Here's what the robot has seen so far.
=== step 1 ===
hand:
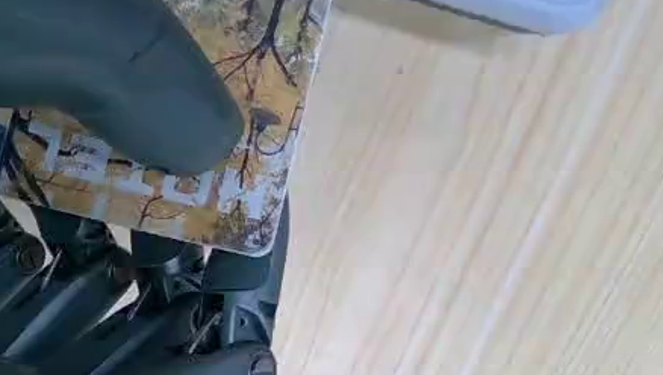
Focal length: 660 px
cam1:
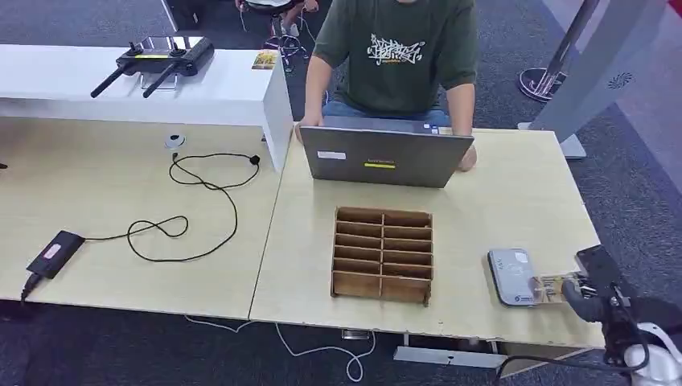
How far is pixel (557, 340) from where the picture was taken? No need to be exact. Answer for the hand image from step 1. 23 cm, roughly.
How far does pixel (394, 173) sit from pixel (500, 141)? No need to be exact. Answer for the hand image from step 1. My estimate is 3 cm.
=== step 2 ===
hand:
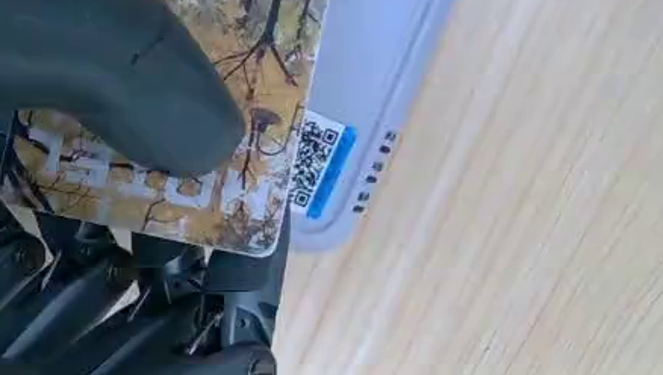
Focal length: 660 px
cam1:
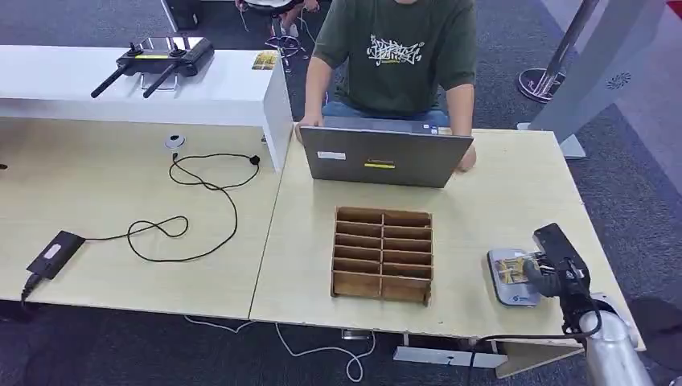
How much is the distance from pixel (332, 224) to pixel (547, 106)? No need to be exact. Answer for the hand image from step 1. Roughly 7 cm in a straight line.
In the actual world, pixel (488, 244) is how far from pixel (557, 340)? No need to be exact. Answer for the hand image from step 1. Straight line: 5 cm.
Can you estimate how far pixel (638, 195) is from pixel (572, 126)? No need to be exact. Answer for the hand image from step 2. The distance is about 3 cm.
